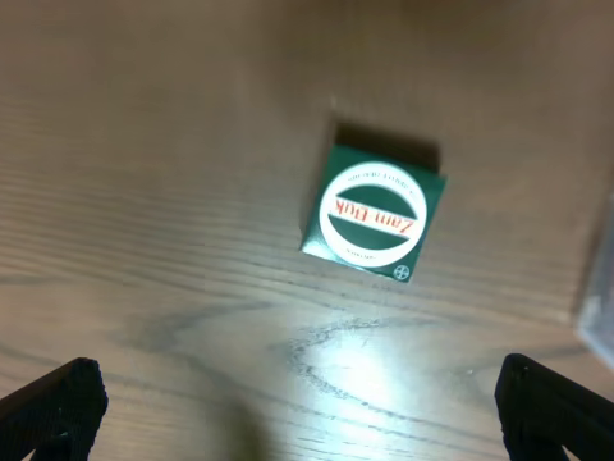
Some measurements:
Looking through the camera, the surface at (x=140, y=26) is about 23.4 cm away.
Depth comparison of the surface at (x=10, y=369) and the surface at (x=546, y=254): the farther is the surface at (x=10, y=369).
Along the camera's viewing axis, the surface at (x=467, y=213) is 24.6 cm out.
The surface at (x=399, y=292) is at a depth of 26.1 cm.
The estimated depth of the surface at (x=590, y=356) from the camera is 26.2 cm.
